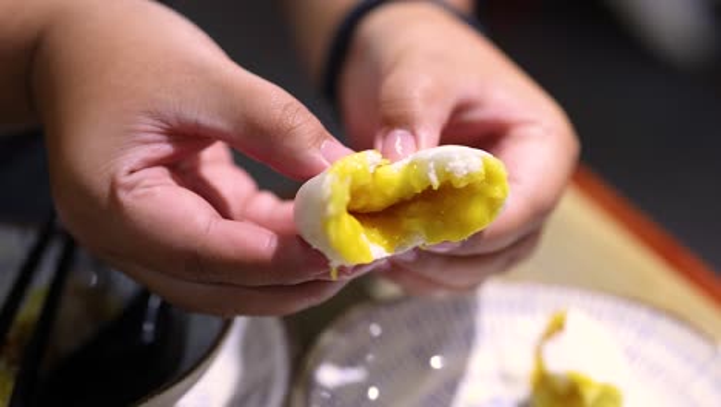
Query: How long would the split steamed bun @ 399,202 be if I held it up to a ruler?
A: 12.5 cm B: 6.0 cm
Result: B
